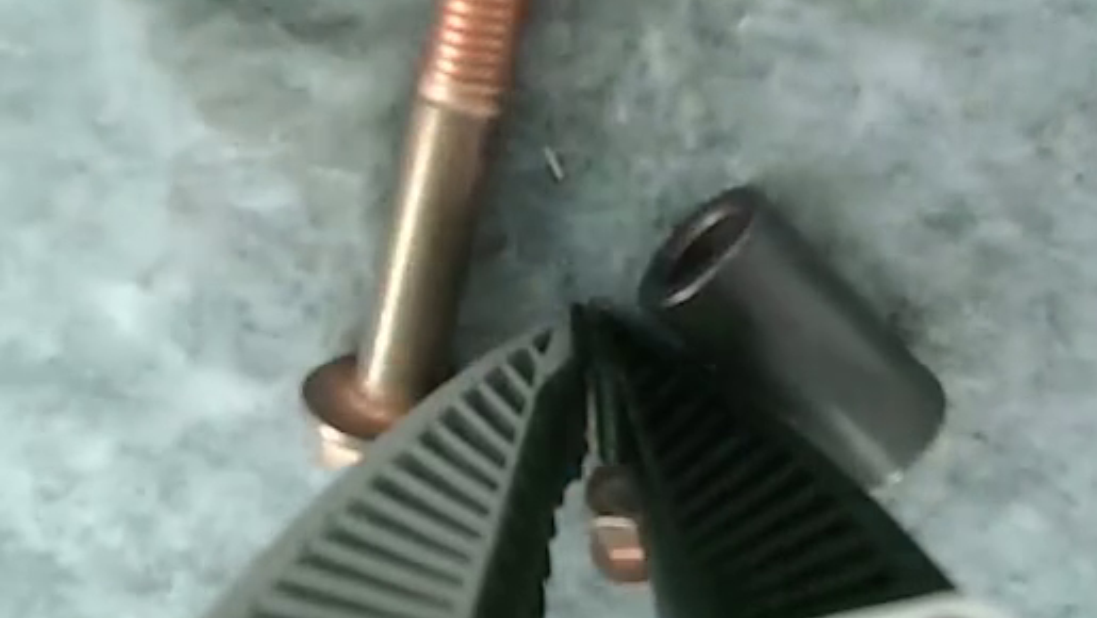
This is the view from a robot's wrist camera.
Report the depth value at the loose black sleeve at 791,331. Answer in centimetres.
Around 10.5 centimetres
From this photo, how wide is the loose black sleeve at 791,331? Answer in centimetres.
Around 1.6 centimetres
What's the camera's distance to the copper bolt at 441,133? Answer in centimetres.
Around 10.1 centimetres
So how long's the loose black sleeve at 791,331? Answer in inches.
Around 1.5 inches
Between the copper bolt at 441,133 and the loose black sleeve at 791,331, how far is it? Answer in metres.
Around 0.043 metres
